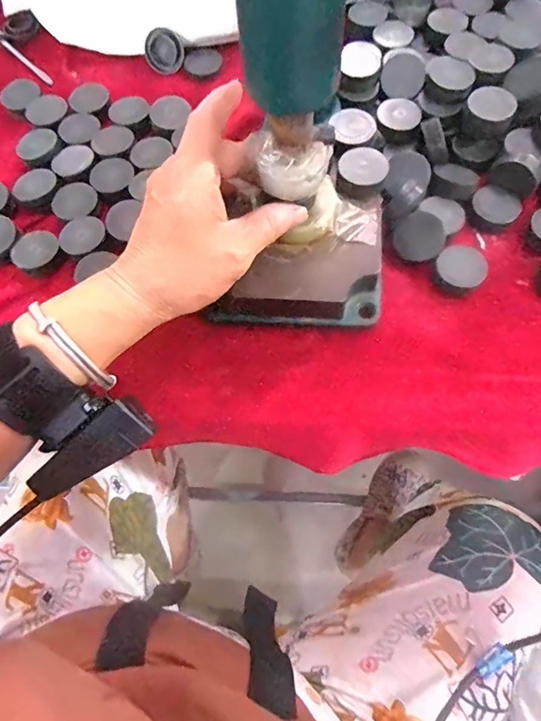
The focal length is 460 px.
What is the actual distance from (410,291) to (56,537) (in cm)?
35.1

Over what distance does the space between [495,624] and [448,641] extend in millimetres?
38

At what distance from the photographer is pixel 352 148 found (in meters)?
0.306

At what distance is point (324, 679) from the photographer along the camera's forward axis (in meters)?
0.366

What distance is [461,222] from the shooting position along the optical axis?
0.320 meters

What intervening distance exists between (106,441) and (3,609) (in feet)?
0.711

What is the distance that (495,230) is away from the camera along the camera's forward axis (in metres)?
0.321

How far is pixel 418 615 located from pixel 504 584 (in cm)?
7.1

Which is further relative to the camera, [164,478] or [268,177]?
[164,478]

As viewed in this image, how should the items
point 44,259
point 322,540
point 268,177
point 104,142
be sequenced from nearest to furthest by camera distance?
point 268,177
point 44,259
point 104,142
point 322,540

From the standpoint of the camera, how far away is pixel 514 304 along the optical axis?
29.8cm

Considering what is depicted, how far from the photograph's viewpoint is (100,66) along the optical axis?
41.6 centimetres

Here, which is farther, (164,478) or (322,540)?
(322,540)

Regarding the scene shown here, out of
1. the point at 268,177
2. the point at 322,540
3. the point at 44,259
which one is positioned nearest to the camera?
the point at 268,177

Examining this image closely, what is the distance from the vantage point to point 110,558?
1.326 feet

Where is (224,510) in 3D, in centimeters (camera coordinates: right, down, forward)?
(-11.0, 35.9, 109.6)

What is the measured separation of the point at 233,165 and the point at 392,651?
0.373 m

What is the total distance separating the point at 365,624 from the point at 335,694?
56 millimetres

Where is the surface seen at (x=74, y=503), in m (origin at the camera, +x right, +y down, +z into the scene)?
(-0.172, 0.125, 0.402)

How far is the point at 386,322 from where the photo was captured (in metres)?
0.305

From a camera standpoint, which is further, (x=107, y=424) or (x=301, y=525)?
(x=301, y=525)

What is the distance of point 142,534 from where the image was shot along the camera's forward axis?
43.5 centimetres

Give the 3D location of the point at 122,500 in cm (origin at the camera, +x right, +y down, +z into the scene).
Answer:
(-13.9, 13.1, 42.8)
